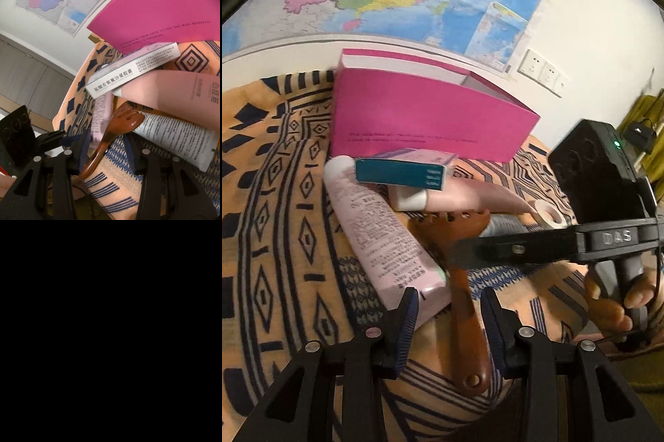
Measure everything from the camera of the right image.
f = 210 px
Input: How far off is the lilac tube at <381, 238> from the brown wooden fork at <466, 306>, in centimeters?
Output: around 7.1 cm
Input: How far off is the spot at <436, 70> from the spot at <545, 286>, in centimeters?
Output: around 45.4 cm
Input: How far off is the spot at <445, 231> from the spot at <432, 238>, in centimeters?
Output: around 1.1 cm
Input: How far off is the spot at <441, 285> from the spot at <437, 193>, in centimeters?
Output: around 8.0 cm
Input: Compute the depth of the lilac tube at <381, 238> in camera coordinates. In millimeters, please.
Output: around 135 mm
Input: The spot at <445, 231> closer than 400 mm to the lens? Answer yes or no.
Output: yes
